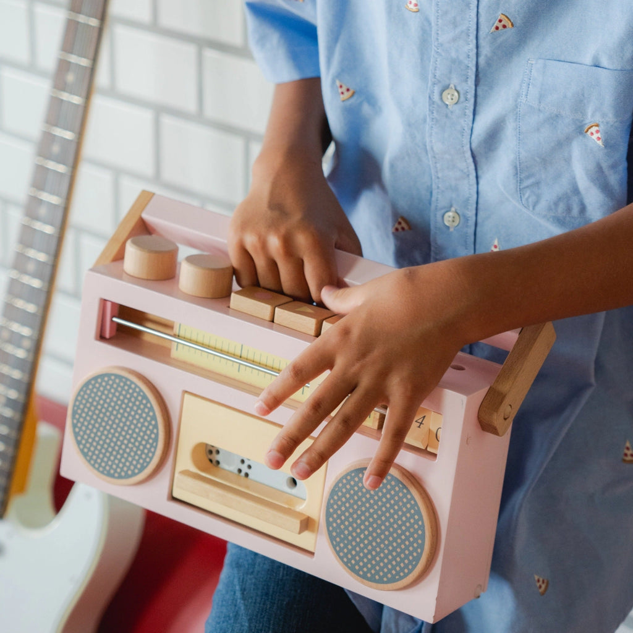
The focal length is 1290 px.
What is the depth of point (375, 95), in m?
0.798
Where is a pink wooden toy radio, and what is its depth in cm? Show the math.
Pixel: (217, 446)
Edges: (84, 313), (491, 537)
Apparent span = √((491 - 84)² + (537 - 313)²) = 465 px
Physical span ≈ 25.0 cm
Distance = focal length × physical span / apparent span = 1290 × 25.0 / 465 = 69.4 cm
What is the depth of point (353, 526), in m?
0.672
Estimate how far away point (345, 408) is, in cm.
62.4
